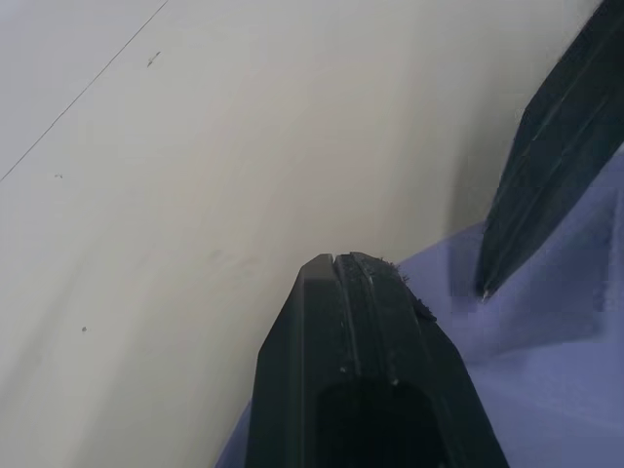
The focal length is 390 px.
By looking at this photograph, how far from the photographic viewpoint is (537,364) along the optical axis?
8.0 cm

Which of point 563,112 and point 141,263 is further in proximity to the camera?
point 141,263

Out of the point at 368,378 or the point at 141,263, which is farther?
the point at 141,263

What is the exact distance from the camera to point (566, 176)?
0.073 metres

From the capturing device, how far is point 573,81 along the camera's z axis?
0.253ft

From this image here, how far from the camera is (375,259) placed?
0.081 metres

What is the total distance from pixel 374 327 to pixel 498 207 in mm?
40

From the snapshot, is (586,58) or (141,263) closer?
(586,58)

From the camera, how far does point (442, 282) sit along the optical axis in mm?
91

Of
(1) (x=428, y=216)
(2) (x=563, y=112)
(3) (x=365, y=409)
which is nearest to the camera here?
(3) (x=365, y=409)

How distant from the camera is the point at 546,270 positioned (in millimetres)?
85

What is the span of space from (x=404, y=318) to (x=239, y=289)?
5.8cm

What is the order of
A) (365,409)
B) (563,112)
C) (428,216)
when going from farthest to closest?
(428,216)
(563,112)
(365,409)

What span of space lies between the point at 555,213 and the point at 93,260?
134mm

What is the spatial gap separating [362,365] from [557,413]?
1.94 inches

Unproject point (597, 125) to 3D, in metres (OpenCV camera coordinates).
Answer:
(0.054, -0.020, 0.071)

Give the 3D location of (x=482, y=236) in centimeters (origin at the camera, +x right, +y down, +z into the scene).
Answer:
(3.8, 0.1, 8.5)

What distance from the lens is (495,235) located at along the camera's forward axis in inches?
3.02

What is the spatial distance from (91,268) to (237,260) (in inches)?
2.06

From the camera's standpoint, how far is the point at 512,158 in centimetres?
8.6

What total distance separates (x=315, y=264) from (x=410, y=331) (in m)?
0.027

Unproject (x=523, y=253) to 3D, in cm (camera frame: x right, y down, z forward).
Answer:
(4.1, 0.4, 7.5)

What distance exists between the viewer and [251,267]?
0.373 ft
